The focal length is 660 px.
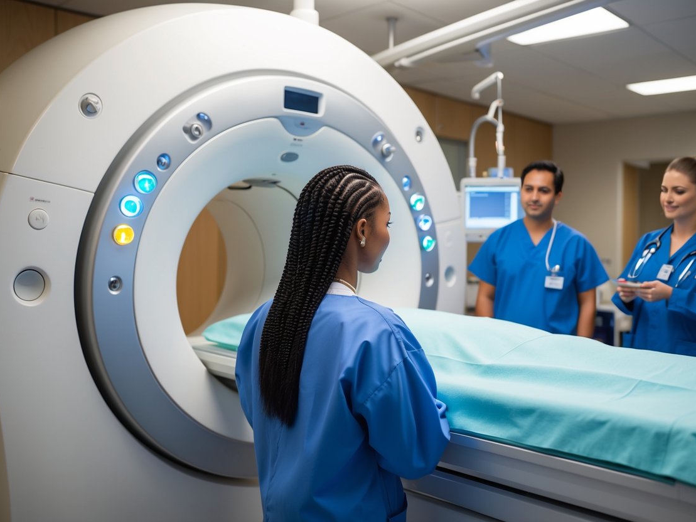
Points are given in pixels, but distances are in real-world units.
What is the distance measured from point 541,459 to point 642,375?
0.74 ft

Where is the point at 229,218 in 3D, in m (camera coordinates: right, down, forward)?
(-0.40, -0.15, 2.24)

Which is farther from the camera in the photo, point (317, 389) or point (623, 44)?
point (623, 44)

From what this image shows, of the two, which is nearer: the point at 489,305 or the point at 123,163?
the point at 123,163

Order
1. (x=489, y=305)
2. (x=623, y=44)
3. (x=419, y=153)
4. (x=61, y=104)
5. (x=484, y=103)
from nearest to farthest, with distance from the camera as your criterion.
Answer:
(x=61, y=104)
(x=419, y=153)
(x=489, y=305)
(x=623, y=44)
(x=484, y=103)

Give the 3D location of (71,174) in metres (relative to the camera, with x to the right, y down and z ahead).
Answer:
(-0.54, -0.17, 1.29)

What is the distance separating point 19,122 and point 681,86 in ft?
14.0

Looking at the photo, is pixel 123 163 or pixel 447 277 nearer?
pixel 123 163

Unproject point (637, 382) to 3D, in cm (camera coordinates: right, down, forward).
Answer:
(45, 19, 102)

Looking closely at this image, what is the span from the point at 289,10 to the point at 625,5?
4.57 feet

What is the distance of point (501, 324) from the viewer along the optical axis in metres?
1.33

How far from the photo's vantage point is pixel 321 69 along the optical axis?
64.7 inches

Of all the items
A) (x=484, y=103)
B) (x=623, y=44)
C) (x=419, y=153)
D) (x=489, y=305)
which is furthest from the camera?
(x=484, y=103)

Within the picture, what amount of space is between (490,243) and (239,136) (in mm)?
1187

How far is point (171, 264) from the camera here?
148 centimetres

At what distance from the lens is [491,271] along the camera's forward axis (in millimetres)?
2389

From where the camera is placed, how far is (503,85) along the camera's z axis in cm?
422

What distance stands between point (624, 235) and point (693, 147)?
0.90 meters

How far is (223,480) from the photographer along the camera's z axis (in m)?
1.65

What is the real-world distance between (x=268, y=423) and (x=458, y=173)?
13.0 ft

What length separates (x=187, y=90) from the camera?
1428 mm

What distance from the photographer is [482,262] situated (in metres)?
2.40

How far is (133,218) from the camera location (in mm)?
1375
